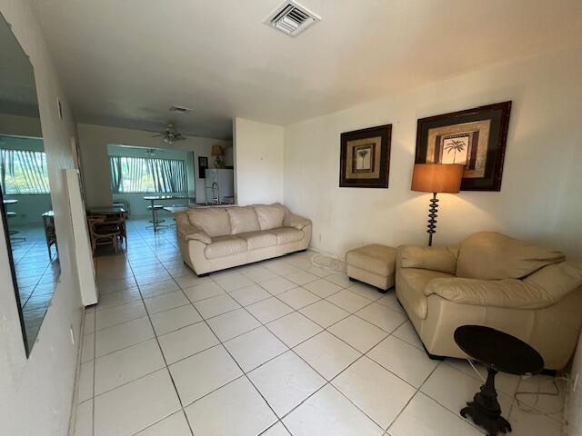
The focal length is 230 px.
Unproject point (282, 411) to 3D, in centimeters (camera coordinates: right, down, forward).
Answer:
(-5, 113, 137)

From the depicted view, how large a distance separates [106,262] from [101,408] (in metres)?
3.00

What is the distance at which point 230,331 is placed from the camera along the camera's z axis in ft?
6.77

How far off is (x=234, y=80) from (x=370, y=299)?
9.56 feet

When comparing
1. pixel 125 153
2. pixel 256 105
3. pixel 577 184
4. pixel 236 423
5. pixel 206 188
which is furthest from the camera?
pixel 125 153

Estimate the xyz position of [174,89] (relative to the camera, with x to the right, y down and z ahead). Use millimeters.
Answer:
(-1461, -1609, 2932)

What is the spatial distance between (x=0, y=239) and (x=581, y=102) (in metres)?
3.52

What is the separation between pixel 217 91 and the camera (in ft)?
9.70

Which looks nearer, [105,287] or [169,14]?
[169,14]

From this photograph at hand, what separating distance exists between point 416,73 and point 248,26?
1751 mm

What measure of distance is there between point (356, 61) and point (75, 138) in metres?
5.33

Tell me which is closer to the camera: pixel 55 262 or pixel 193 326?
pixel 55 262

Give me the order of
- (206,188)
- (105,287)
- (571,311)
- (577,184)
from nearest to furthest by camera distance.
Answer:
(571,311) < (577,184) < (105,287) < (206,188)

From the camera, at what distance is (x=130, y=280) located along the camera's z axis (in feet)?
10.1

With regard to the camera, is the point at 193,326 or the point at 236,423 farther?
the point at 193,326

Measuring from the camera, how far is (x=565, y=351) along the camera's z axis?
1570 mm

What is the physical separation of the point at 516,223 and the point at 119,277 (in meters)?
4.62

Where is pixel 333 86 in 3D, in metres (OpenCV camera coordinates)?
(0.50, -1.56, 2.79)

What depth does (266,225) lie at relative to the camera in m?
4.27

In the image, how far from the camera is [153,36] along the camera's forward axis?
6.13 feet

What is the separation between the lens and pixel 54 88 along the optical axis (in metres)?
2.22

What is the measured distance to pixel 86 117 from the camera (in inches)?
175

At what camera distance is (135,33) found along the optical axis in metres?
1.83
